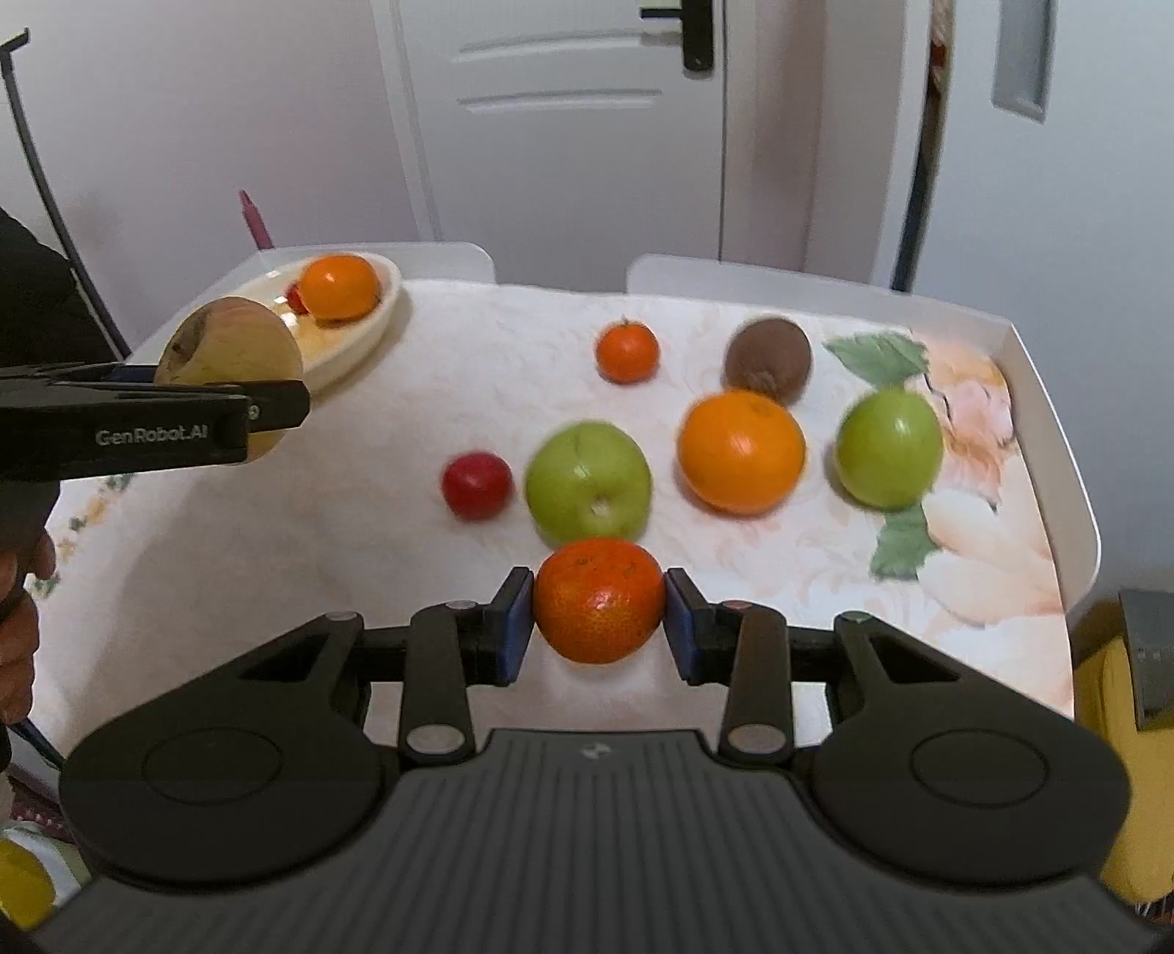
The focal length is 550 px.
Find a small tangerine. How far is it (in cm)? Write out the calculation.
Location: (626, 351)
Endpoints: (621, 320), (634, 384)
Span in the image = sqrt((634 - 621)^2 + (384 - 320)^2) = 65 px
Actual span ≈ 3.7 cm
Depth = focal length * actual span / span in the image = 550 * 3.7 / 65 = 31.3 cm
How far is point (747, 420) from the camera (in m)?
0.222
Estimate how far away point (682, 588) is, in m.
0.120
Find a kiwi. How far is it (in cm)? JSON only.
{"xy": [767, 360], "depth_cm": 27.2}
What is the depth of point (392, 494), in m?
0.262
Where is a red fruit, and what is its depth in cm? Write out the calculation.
Location: (478, 485)
Endpoints: (464, 453), (492, 519)
Span in the image = sqrt((492 - 464)^2 + (519 - 453)^2) = 72 px
Actual span ≈ 3.2 cm
Depth = focal length * actual span / span in the image = 550 * 3.2 / 72 = 24.4 cm
